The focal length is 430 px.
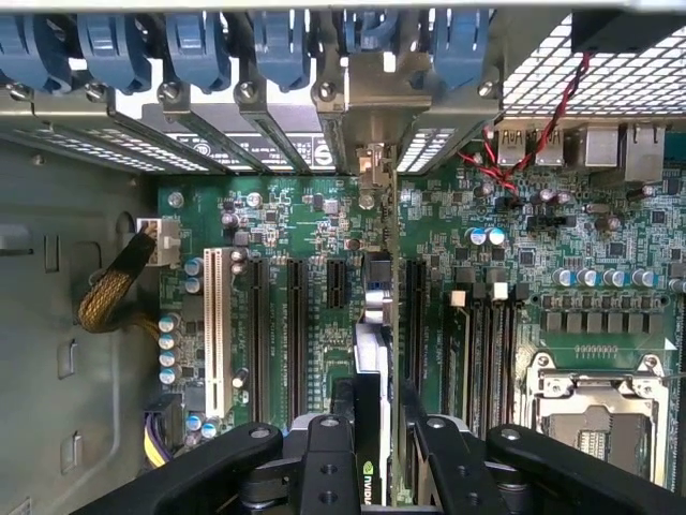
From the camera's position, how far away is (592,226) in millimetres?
214

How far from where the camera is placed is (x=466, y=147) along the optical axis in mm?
201

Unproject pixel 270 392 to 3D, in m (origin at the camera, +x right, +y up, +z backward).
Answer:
(-0.039, -0.069, -0.224)

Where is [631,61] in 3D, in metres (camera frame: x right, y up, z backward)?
(0.084, 0.058, -0.122)

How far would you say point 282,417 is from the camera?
0.224m

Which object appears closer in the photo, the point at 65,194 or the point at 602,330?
the point at 65,194

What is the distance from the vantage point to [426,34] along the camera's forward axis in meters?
0.099

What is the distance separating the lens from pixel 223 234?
219 millimetres

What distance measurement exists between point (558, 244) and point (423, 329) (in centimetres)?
8.2

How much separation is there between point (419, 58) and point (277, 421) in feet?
0.621

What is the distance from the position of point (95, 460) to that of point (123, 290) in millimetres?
85

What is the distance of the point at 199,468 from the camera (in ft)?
0.298

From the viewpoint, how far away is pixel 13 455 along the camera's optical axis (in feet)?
0.462

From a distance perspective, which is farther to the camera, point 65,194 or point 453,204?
point 453,204

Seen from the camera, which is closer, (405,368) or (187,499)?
(187,499)

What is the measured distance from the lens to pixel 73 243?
169 millimetres

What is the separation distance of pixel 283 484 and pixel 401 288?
4.98 inches
